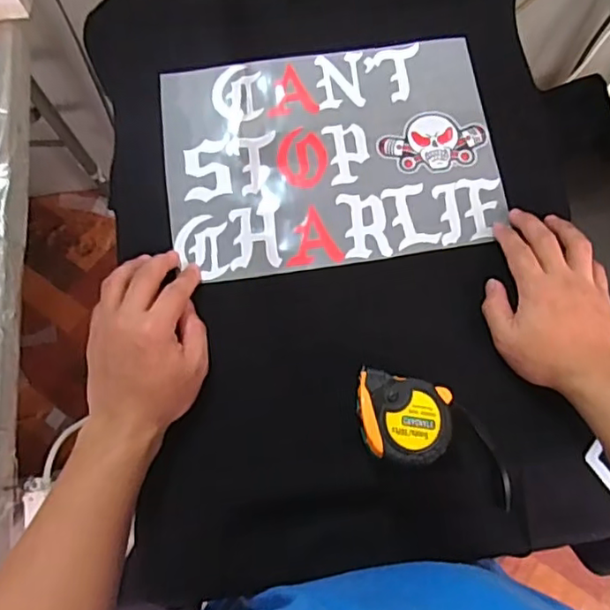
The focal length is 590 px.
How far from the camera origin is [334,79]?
573mm

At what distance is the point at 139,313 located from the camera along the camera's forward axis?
46.4 cm

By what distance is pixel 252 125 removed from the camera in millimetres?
564

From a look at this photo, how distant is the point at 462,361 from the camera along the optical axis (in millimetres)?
502

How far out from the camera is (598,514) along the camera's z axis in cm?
45.9

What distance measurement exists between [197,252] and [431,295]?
0.212 metres

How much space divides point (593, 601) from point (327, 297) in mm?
1086

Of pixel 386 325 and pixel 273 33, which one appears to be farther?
pixel 273 33

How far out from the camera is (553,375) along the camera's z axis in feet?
1.471

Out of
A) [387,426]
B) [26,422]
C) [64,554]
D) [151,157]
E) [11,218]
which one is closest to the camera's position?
[64,554]

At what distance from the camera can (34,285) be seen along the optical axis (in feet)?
4.830

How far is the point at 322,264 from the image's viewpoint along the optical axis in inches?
20.52

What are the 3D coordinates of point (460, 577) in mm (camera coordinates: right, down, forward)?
(109, 190, 403)

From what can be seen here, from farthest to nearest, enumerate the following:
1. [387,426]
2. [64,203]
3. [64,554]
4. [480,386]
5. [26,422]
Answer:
[64,203] → [26,422] → [480,386] → [387,426] → [64,554]

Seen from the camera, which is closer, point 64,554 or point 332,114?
point 64,554

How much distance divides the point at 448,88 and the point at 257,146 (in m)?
0.195

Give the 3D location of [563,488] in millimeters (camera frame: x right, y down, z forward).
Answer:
(213, 151, 468)

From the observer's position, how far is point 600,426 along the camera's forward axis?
41.2 centimetres

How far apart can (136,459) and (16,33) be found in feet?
2.012

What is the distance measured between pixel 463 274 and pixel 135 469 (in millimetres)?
311

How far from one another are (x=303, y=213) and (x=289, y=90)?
0.133 meters

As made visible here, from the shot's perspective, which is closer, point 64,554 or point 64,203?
point 64,554

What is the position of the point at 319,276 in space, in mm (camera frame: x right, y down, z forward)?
(13, -25, 519)
